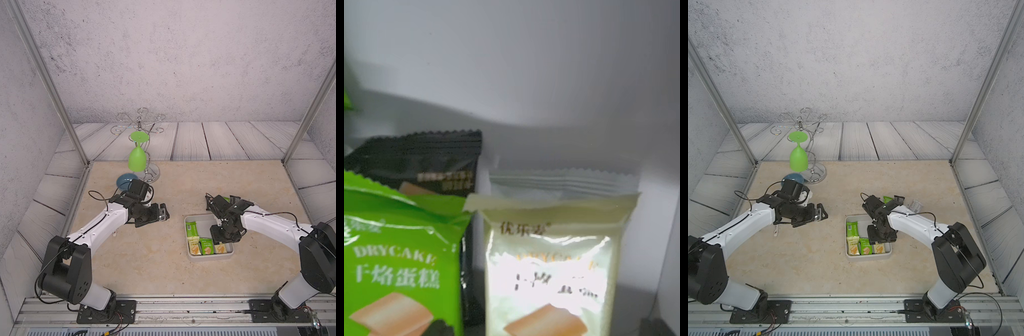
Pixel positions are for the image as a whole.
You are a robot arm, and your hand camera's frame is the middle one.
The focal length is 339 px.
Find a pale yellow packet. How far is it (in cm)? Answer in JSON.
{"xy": [549, 271], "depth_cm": 10.6}
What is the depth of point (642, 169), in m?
0.13
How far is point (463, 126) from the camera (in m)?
0.12
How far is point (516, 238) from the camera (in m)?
0.10
